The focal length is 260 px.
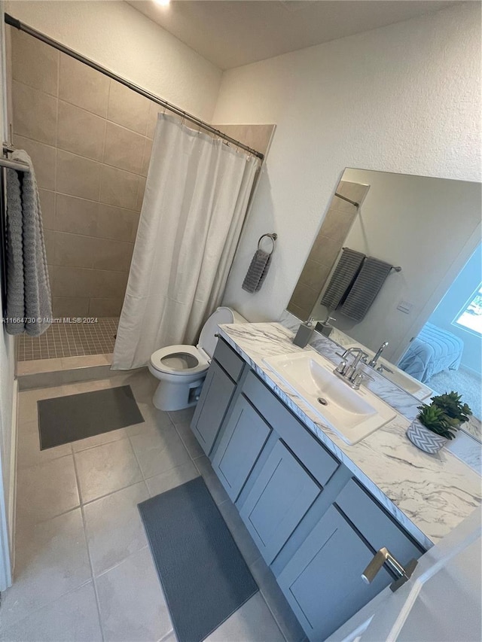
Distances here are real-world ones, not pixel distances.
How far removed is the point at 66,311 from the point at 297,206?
2.14m

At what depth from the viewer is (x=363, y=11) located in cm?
118

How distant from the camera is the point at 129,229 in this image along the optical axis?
230 cm

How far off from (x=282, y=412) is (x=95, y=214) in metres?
2.11

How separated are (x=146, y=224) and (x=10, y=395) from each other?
1233mm

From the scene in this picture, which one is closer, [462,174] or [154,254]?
[462,174]

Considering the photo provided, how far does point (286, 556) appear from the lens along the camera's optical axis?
1094mm

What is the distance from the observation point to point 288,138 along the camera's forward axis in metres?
1.67

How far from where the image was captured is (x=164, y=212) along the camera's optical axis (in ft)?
5.47

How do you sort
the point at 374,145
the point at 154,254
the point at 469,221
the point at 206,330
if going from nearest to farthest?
1. the point at 469,221
2. the point at 374,145
3. the point at 154,254
4. the point at 206,330

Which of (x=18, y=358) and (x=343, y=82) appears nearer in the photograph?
(x=343, y=82)

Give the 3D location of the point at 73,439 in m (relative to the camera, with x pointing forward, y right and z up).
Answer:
(1.54, -1.00, -0.71)

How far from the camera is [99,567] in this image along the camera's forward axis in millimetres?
1104

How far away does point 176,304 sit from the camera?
201 centimetres

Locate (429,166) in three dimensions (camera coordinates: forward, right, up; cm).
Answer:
(112, 82, 67)

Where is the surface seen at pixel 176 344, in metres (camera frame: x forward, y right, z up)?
(2.14, -0.53, -0.19)

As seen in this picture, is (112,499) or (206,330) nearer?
(112,499)

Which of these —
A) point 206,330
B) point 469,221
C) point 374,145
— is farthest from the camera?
point 206,330

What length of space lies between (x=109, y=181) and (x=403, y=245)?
2134mm

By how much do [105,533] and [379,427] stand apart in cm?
133

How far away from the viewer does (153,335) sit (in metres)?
2.05

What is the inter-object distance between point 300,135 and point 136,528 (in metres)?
2.35

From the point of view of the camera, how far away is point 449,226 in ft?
3.56
